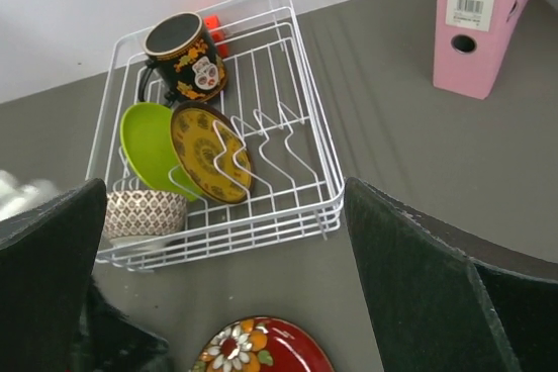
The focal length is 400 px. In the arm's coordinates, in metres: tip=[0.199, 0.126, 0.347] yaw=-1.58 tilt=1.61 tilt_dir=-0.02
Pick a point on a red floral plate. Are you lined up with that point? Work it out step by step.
Red floral plate: pixel (256, 344)
Going straight down, the gripper lands at: (343, 371)
Offset right in the image: about -0.085 m
Offset up in the image: about 0.030 m
Image right, in the arm's axes = (cos(yaw), sin(yaw)) = (cos(-1.58), sin(-1.58)) = (-0.009, -1.000)
Image up, in the arm's axes = (-sin(yaw), cos(yaw)) = (1.000, -0.009)
Move = offset right * image right + offset up * image up = -0.085 * (-0.009, -1.000) + 0.030 * (1.000, -0.009) = (0.031, 0.085) m
New position = tip + move = (0.199, 0.126) + (0.031, 0.085) = (0.230, 0.211) m
Length of the move = sqrt(0.031^2 + 0.085^2) = 0.090 m
Lined up (within 0.02 m)? 0.090 >= 0.02, so no
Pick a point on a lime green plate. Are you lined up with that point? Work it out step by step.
Lime green plate: pixel (146, 138)
Going straight down, the gripper lands at: (343, 371)
Offset right in the image: about -0.188 m
Offset up in the image: about 0.252 m
Image right, in the arm's axes = (cos(yaw), sin(yaw)) = (cos(-1.58), sin(-1.58)) = (-0.009, -1.000)
Image up, in the arm's axes = (-sin(yaw), cos(yaw)) = (1.000, -0.009)
Move = offset right * image right + offset up * image up = -0.188 * (-0.009, -1.000) + 0.252 * (1.000, -0.009) = (0.254, 0.186) m
New position = tip + move = (0.199, 0.126) + (0.254, 0.186) = (0.453, 0.312) m
Length of the move = sqrt(0.254^2 + 0.186^2) = 0.315 m
Lined up (within 0.02 m)? 0.315 >= 0.02, so no
